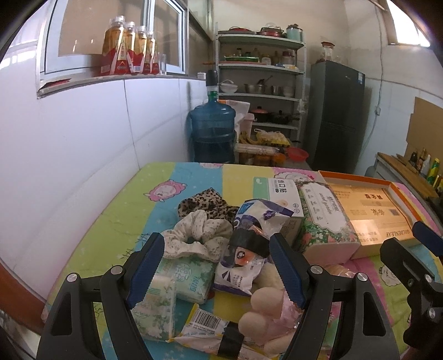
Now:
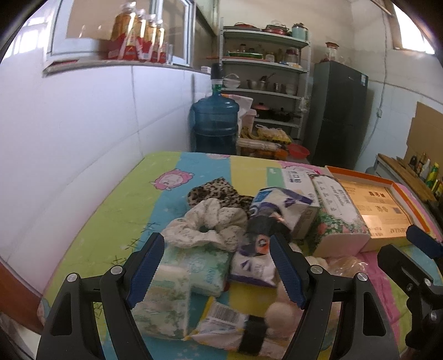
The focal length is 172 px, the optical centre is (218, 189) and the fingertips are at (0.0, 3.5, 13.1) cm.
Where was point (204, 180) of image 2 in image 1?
[195, 192]
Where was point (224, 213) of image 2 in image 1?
[209, 225]
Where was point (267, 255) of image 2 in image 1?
[246, 266]
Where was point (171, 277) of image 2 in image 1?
[158, 285]
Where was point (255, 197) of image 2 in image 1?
[239, 209]
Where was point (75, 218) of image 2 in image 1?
[76, 229]
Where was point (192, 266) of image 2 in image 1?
[178, 275]
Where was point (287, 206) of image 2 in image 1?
[266, 218]
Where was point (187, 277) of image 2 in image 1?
[171, 285]
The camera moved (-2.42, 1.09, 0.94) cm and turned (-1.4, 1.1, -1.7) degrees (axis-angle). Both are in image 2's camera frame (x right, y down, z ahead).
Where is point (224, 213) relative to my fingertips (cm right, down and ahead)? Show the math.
In image 1: (209, 225)
Lens distortion: small
Without the rotation = (209, 225) rotated by (1.4, -1.1, 1.7) degrees = (205, 220)
Shift in x = 205 − 224 = -19 px
Pixels from centre = 205 − 218 = -13 px
Depth = (focal length × move right − pixels from centre × move ahead) ÷ shift = (172 × (-2.42) − (-13) × 0.94) ÷ (-19) = (-416.24 − (-12.22)) ÷ (-19) = -404.02 ÷ (-19) = 21.3 cm
Right of the camera = (x − centre x) × depth ÷ focal length = (224 − 218) × 21.3 ÷ 172 = 0.7 cm
Down from the camera = (y − centre y) × depth ÷ focal length = (213 − 189) × 21.3 ÷ 172 = 3.0 cm
From the fingertips = (right, down, depth) − fingertips = (0.7, 3.0, 21.3) − (0.0, 3.5, 13.1) = (0.7, -0.5, 8.2) cm
Between the fingers? no
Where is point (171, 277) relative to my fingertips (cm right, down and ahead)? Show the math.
In image 1: (158, 285)
Lens distortion: too large to triangulate
Depth ≈ 13.7 cm
Right of the camera ≈ -4.3 cm
Down from the camera ≈ 8.0 cm
From the fingertips = (right, down, depth) − fingertips = (-4.3, 8.0, 13.7) − (0.0, 3.5, 13.1) = (-4.3, 4.5, 0.6) cm
Between the fingers? no
